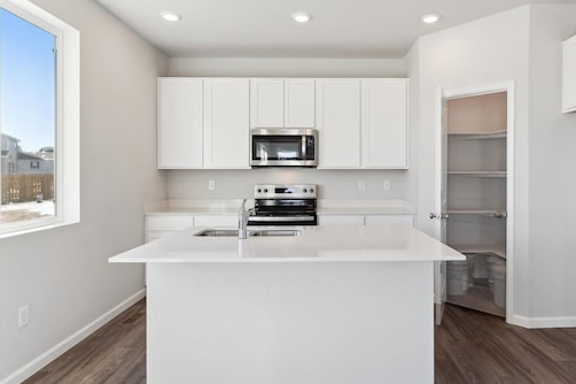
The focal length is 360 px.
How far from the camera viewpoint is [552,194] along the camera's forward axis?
2.76 metres

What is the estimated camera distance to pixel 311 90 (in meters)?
3.99

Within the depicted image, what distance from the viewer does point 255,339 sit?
6.65 feet

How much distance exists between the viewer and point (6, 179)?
2359 millimetres

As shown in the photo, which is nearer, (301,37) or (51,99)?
(51,99)

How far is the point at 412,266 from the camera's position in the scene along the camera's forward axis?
1.94 metres

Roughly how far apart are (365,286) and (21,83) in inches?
99.3

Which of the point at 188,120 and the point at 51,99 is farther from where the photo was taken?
the point at 188,120

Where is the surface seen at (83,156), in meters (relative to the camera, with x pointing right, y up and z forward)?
(-1.53, 0.27, 2.86)

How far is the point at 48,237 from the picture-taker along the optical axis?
256cm

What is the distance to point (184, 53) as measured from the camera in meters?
4.25

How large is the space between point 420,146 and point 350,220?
41.4 inches

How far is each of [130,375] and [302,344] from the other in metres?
1.14

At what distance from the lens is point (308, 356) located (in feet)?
6.59

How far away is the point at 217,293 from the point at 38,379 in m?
1.30

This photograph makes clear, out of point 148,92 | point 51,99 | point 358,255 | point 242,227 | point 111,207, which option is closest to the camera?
point 358,255

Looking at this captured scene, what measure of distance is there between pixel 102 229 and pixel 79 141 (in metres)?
0.76

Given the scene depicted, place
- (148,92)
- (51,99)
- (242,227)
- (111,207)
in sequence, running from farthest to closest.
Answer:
1. (148,92)
2. (111,207)
3. (51,99)
4. (242,227)

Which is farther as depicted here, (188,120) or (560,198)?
(188,120)

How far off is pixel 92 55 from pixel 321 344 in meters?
2.74

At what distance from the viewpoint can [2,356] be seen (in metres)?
2.22

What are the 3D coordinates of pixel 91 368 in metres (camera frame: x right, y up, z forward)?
(-1.25, -1.13, 2.45)

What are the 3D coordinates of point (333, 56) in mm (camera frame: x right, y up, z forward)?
(545, 1594, 4191)
